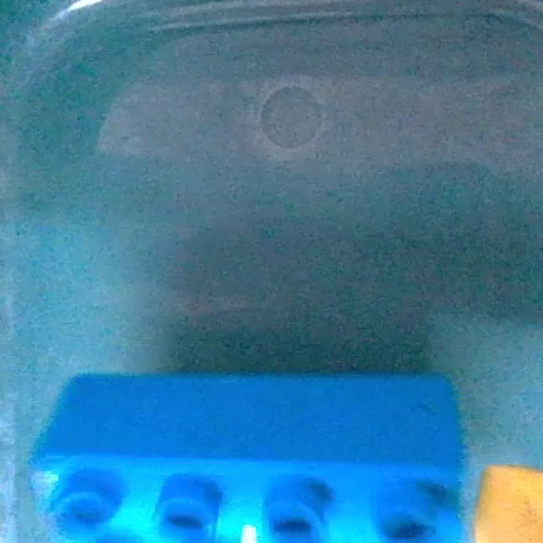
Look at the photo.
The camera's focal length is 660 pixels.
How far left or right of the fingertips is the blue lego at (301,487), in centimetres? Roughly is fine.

Right 1 cm.

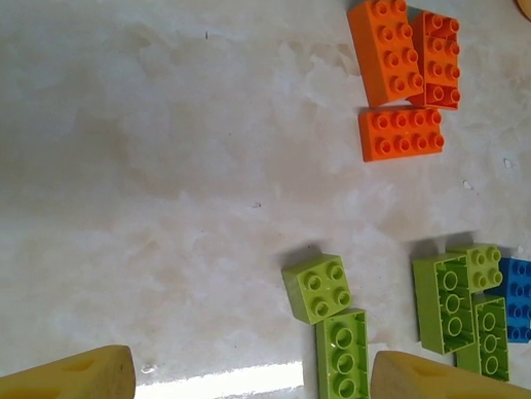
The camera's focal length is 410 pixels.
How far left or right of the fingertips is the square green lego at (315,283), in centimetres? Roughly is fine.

Right 4 cm.

